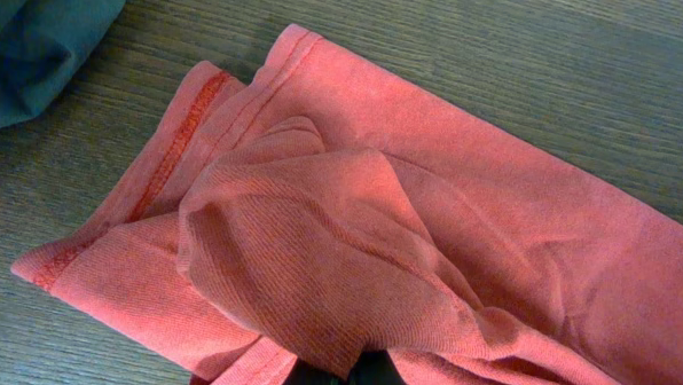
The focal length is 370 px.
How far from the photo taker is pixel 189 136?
15.6cm

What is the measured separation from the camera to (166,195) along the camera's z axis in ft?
0.499

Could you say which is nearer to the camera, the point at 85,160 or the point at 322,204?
the point at 322,204

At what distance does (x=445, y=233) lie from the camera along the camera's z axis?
0.156m

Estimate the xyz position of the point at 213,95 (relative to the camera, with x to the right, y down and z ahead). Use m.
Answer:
(-0.054, -0.041, 0.157)

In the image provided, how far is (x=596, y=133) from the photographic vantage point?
0.179 m

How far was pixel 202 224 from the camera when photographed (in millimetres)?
105

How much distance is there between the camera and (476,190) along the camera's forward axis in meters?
0.162

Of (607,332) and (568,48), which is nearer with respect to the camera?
(607,332)

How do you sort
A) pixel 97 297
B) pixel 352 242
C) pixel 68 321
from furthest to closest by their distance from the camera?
pixel 68 321 > pixel 97 297 > pixel 352 242

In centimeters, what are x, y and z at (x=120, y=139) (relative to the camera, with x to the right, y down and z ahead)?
(-9.6, -2.3, 16.3)

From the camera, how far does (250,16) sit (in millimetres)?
175

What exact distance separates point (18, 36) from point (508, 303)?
0.727ft

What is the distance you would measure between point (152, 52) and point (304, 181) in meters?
0.113

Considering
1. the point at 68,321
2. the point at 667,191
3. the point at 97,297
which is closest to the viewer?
the point at 97,297

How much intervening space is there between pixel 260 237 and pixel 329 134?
0.077 metres

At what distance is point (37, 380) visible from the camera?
147 millimetres

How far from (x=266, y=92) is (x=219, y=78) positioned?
0.069 ft

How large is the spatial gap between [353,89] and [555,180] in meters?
0.101

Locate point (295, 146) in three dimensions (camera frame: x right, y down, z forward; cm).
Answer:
(-1.8, -1.8, 14.2)

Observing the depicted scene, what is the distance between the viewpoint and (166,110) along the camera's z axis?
0.157 meters

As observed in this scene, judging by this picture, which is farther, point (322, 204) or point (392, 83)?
point (392, 83)

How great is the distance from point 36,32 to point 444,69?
0.171 meters
